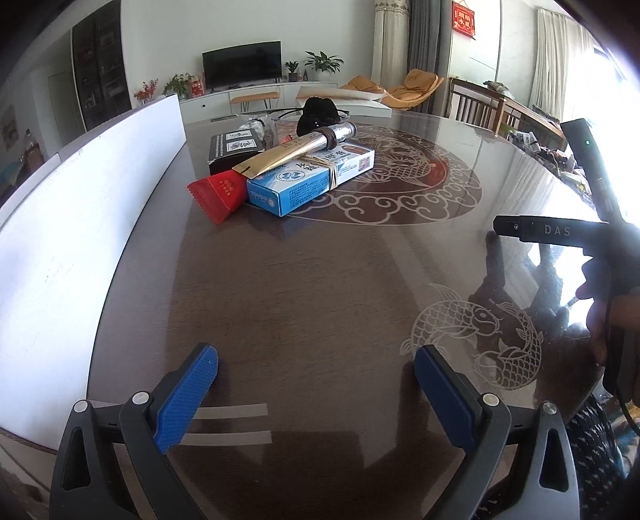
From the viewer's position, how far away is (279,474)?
81mm

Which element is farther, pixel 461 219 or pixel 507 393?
pixel 461 219

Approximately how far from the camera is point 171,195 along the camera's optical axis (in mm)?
232

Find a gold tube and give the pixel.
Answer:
[296, 150]

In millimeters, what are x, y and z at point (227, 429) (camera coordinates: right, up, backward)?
(-40, -70, -94)

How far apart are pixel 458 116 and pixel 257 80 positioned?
2.207 m

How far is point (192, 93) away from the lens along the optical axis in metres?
1.939

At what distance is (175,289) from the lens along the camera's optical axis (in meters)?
0.147

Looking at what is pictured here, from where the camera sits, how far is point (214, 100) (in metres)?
2.034

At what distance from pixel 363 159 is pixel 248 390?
234mm

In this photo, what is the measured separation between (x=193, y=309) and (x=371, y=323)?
105 mm

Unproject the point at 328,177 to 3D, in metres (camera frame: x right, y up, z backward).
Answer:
(0.014, 0.090, -0.208)

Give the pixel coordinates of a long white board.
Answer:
(80,224)

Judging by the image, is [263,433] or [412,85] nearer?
[263,433]

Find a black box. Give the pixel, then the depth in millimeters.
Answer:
(234,146), 223 millimeters

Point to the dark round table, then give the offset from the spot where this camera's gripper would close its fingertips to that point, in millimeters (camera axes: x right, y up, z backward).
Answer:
(320, 288), offset (5, 29, -18)

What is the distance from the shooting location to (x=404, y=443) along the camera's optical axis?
3.51 inches

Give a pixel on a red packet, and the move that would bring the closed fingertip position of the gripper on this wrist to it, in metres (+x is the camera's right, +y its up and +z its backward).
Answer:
(218, 192), offset (-0.080, 0.107, -0.059)

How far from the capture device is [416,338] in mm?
125

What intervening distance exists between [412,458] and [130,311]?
0.616ft

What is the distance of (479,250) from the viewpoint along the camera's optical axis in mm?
172

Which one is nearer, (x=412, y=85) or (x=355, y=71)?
(x=412, y=85)

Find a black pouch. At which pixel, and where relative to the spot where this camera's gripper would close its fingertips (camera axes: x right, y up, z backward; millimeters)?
[318, 114], offset (7, 239, -128)
